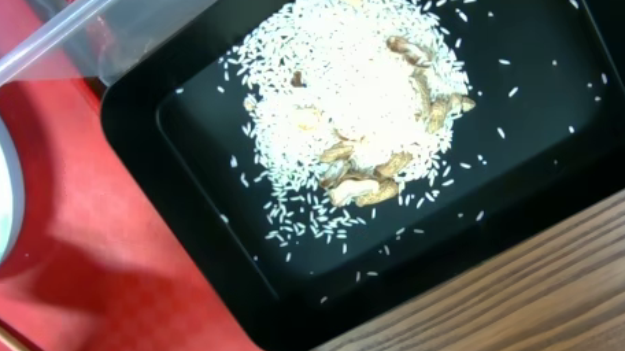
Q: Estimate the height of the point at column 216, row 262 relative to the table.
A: It's 1.0 inches up.
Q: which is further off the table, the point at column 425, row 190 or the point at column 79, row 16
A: The point at column 79, row 16 is higher.
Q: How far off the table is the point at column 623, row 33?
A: Its height is 0.6 inches.
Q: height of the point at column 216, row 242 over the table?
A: It's 0.6 inches up.
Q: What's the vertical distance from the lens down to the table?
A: It's 10.7 inches up.
